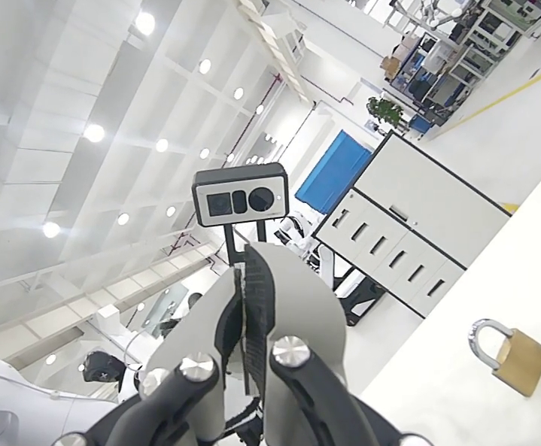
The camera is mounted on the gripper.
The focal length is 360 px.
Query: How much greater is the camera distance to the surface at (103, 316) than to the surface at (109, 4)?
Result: 2.04 metres.
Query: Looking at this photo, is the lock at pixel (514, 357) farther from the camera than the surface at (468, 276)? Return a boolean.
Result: False
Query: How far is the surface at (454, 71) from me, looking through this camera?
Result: 6.48 metres.
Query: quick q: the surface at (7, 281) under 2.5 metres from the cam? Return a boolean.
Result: False
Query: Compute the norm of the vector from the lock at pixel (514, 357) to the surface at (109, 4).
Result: 4.65 metres.
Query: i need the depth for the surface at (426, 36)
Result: 6.48 metres.
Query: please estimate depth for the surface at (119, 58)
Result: 4.64 metres.
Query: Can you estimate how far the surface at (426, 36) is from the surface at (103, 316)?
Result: 7.22 metres.
